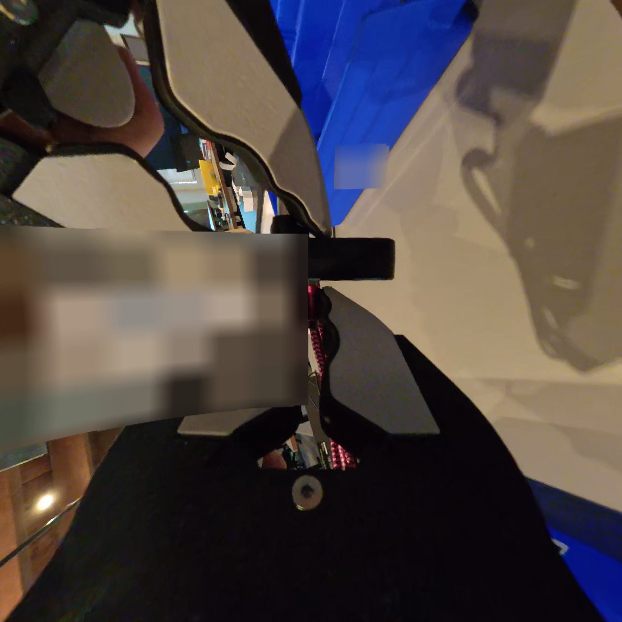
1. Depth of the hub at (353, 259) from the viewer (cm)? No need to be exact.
about 12 cm
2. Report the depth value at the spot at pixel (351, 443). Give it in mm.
about 69 mm
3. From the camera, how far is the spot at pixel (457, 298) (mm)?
about 263 mm
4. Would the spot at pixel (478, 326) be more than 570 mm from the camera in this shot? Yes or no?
no
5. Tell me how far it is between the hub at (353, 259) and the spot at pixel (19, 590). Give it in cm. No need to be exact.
about 398 cm
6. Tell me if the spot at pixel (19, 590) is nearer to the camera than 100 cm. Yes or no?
no
